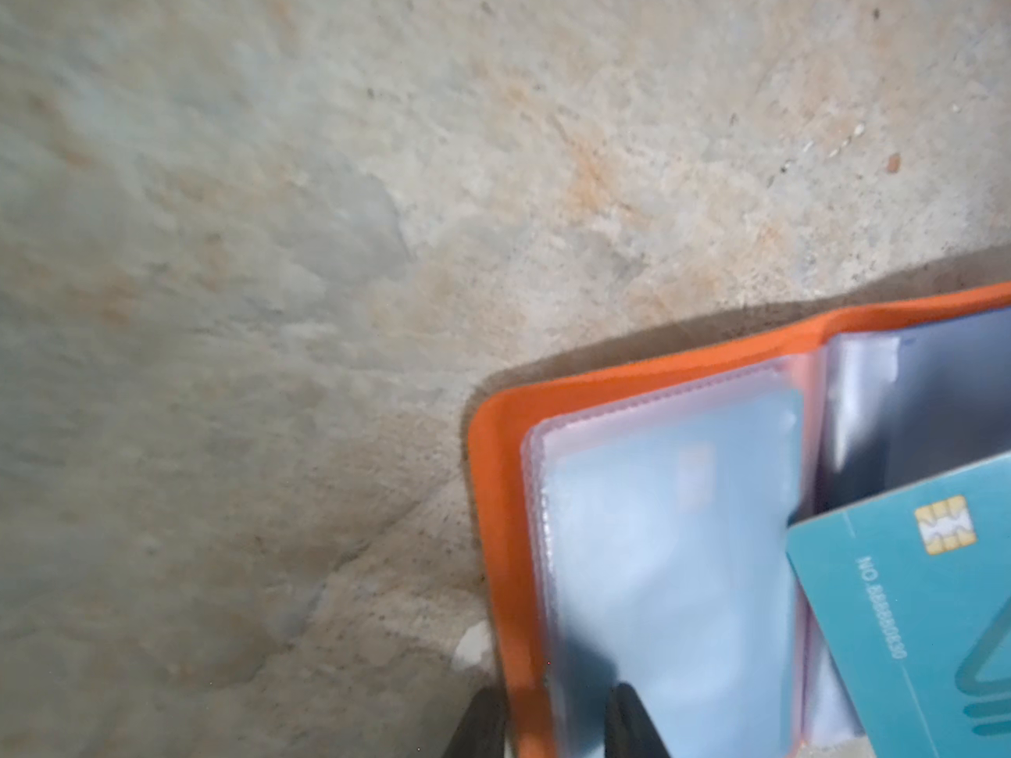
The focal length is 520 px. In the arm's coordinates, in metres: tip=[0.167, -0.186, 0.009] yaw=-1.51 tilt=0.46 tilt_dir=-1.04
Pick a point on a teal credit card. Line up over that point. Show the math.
Teal credit card: at (930, 570)
Spot straight below the gripper: (547, 717)
Error right in the image ≈ 0.075 m
Error up in the image ≈ 0.018 m
Image right, in the arm's axes = (cos(yaw), sin(yaw)) = (cos(-1.51), sin(-1.51)) = (0.061, -0.998)
Image up, in the arm's axes = (-sin(yaw), cos(yaw)) = (0.998, 0.061)
Move = error right · image right + error up · image up = 0.075 · (0.061, -0.998) + 0.018 · (0.998, 0.061) = (0.023, -0.074) m
Target = tip + move = (0.167, -0.186) + (0.023, -0.074) = (0.190, -0.260) m
Length of the move = √(0.023² + (-0.074)²) = 0.077 m
Lined up to begin with (within 0.02 m)? 0.077 ≥ 0.02, so no
